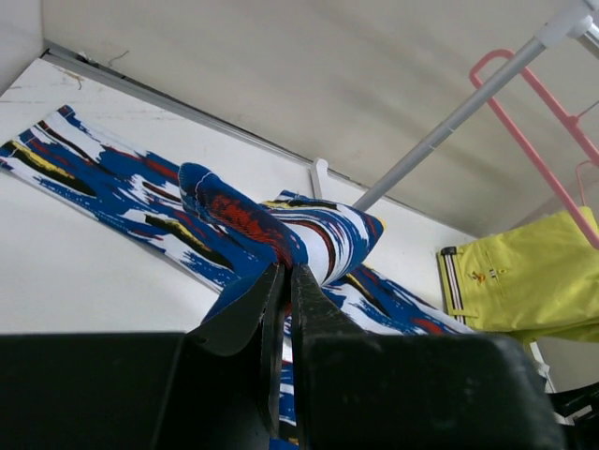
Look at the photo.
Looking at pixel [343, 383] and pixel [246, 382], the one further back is pixel [246, 382].
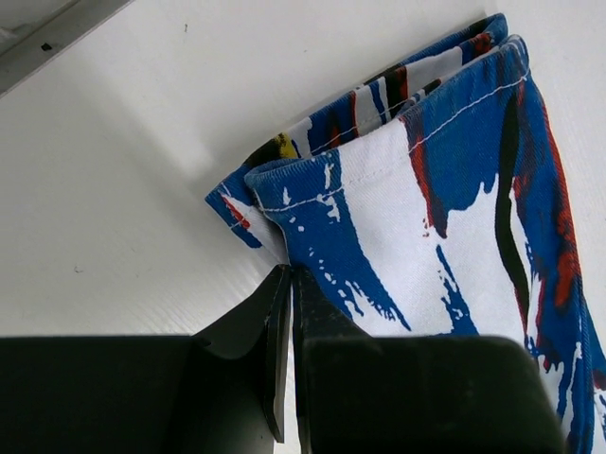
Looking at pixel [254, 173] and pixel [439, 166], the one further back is pixel [439, 166].
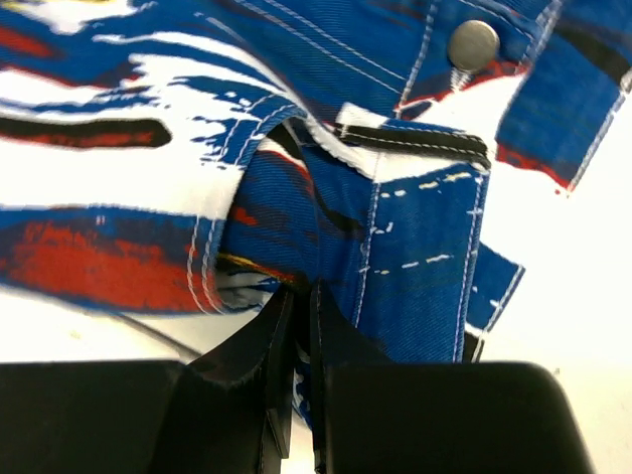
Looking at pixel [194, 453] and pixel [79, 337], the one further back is pixel [79, 337].
